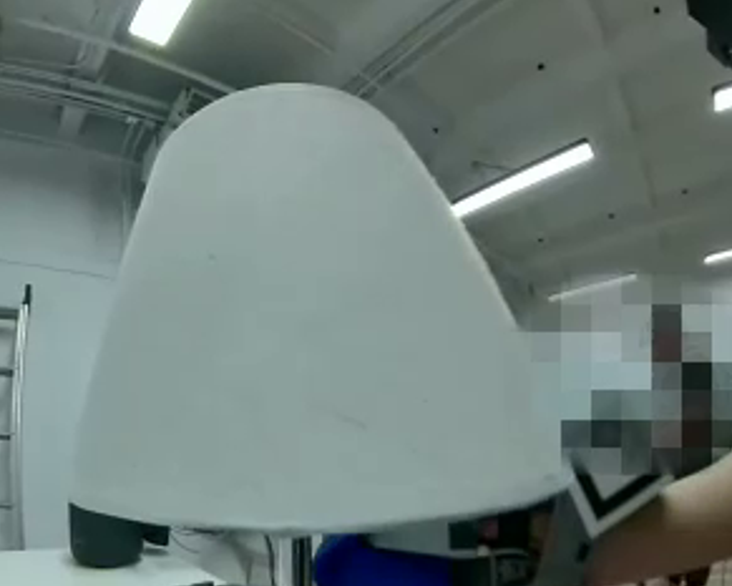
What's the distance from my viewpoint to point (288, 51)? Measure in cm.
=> 254.6 cm.
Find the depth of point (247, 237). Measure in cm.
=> 11.2 cm.
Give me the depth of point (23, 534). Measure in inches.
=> 46.6 in.
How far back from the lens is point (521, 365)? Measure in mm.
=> 125 mm.
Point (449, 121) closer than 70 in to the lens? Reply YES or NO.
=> NO.
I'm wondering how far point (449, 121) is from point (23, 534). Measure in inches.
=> 178.6 in.
